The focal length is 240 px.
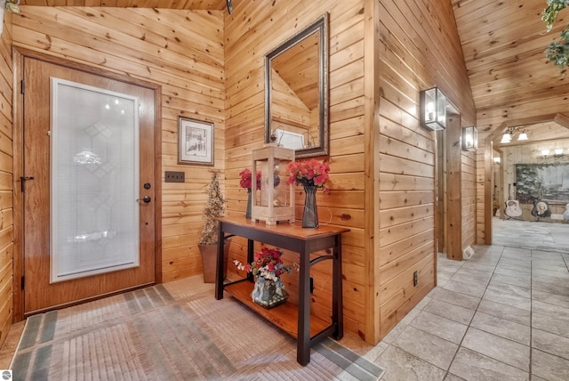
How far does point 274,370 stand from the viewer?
1.41 m

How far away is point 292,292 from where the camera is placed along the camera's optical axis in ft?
6.94

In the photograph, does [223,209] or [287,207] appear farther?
[223,209]

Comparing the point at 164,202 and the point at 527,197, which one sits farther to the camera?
the point at 527,197

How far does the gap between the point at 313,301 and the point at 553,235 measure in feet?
21.4

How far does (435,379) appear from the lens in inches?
52.1

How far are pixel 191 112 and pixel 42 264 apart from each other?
1.97 metres

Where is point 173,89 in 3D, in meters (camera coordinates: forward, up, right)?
(2.74, 1.13, -1.24)

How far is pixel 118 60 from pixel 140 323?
241 cm

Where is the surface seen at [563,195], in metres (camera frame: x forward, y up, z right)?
(7.62, -0.15, 8.68)

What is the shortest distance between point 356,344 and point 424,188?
155 cm

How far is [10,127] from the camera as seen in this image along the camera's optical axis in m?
1.83

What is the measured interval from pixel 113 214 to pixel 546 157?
1152 centimetres

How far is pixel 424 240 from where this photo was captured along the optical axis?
2359 mm

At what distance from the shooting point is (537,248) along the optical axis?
4094mm

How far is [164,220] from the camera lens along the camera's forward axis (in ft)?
8.73

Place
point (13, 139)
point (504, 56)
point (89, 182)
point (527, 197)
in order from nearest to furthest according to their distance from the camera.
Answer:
point (13, 139) < point (89, 182) < point (504, 56) < point (527, 197)

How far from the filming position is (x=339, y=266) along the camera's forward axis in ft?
5.48

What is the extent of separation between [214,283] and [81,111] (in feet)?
6.73

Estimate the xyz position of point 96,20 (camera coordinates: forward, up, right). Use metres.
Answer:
(2.29, 1.59, -1.76)

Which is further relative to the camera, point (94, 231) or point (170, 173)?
point (170, 173)

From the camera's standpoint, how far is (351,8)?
1.72m

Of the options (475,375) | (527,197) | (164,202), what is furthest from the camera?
(527,197)
